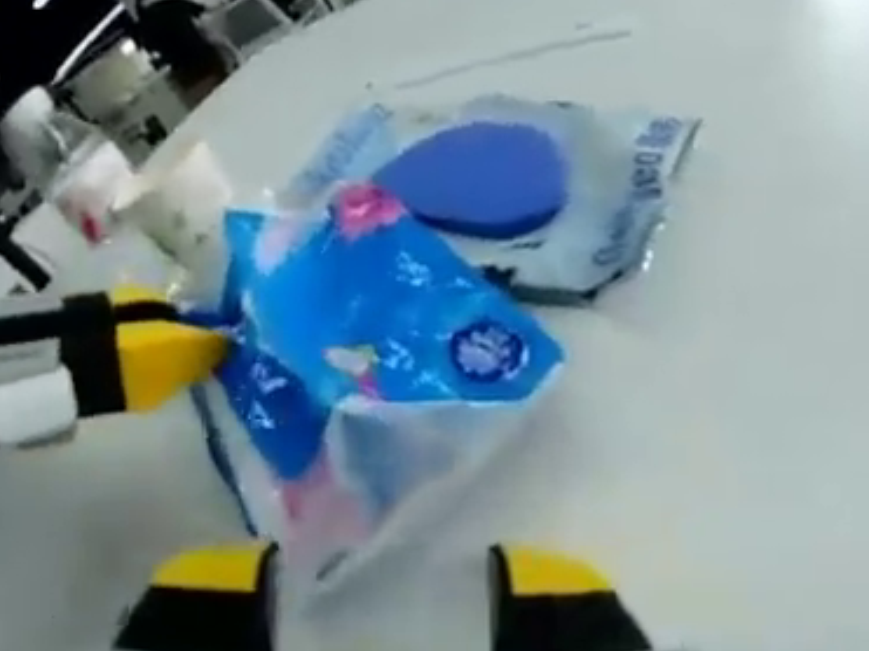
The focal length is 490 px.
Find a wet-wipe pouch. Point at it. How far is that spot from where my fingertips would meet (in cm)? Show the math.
Where the fingertips would meet: at (416, 532), depth ≈ 12.8 cm
Wet-wipe pouch: at (382, 371), depth ≈ 13.4 cm
Forward = object depth − fingertip depth = 13.4 − 12.8 = 0.6 cm
Right of the fingertips ≈ -0.9 cm
Down from the fingertips ≈ -4.5 cm
Straight-line distance = √(forward² + right² + down²) = √(0.6² + (-0.9)² + (-4.5)²) = 4.6 cm
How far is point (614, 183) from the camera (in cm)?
16.9
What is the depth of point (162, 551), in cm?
18.0
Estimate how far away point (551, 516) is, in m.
0.122
